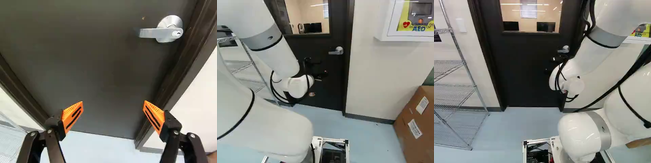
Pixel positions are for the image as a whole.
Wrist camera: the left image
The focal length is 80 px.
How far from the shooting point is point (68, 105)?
674mm

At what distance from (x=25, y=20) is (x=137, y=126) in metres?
0.99

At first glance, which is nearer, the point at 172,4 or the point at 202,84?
the point at 172,4

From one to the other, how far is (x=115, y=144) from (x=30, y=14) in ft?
3.83

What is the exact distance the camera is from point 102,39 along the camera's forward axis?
33.7 centimetres

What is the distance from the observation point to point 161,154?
836 mm

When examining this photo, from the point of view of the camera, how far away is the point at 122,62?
0.39m

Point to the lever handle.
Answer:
(162, 33)

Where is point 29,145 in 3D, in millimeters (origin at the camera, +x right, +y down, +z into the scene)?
(-92, 68, 87)

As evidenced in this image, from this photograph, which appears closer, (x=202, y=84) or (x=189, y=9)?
(x=189, y=9)

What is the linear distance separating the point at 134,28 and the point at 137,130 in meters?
0.83

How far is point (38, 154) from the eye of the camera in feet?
0.32

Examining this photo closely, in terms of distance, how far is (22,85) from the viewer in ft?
1.88

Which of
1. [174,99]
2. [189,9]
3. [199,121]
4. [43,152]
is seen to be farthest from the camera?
[43,152]

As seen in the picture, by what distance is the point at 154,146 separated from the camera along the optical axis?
786 millimetres

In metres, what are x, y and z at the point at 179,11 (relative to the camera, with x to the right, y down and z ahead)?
(0.219, -0.238, 0.252)

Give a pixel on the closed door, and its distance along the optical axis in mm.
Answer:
(102,75), 444 mm

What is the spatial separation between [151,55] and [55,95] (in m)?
0.68

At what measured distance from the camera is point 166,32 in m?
0.24
